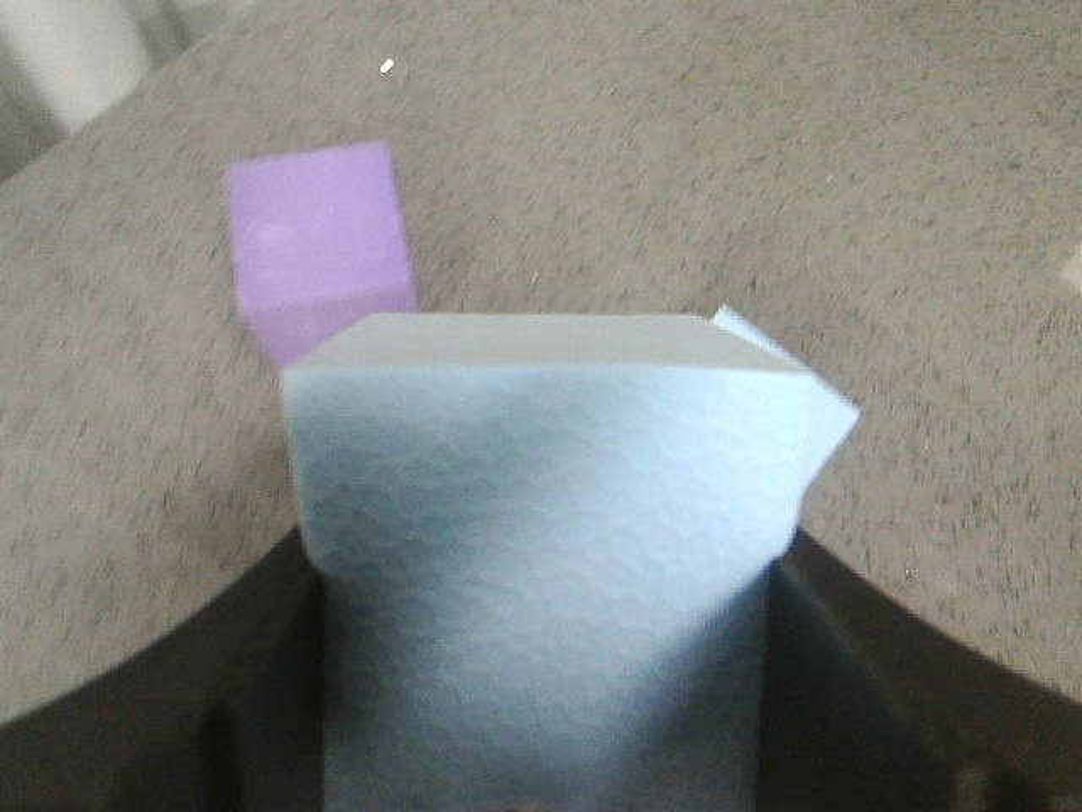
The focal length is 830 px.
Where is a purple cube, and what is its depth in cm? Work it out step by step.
Location: (322, 254)
Endpoints: (235, 267), (404, 239)
Size in pixels = √((404 - 235)² + (267 - 239)²) = 171 px
True size ≈ 5.9 cm
Depth = focal length · true size / size in pixels = 830 · 5.9 / 171 = 28.6 cm
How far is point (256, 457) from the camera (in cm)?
32.8
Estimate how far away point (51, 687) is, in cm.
29.4
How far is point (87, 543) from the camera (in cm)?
31.3
